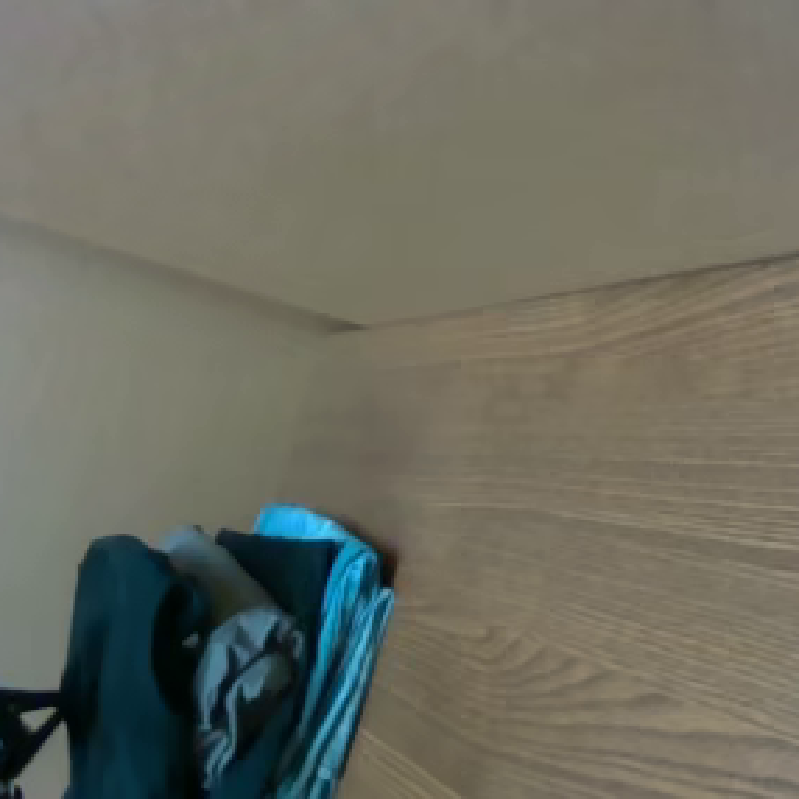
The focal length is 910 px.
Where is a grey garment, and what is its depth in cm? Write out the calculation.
Position in the image: (247, 669)
Endpoints: (197, 729), (290, 617)
Apparent size = √((290 − 197)² + (729 − 617)²) = 146 px
Physical size ≈ 11.7 cm
Depth = focal length × physical size / apparent size = 910 × 11.7 / 146 = 72.9 cm
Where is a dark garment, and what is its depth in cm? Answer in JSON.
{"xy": [141, 604], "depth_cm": 71.8}
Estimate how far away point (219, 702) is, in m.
0.74
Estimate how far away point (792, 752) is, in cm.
43.7
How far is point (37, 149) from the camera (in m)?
0.61
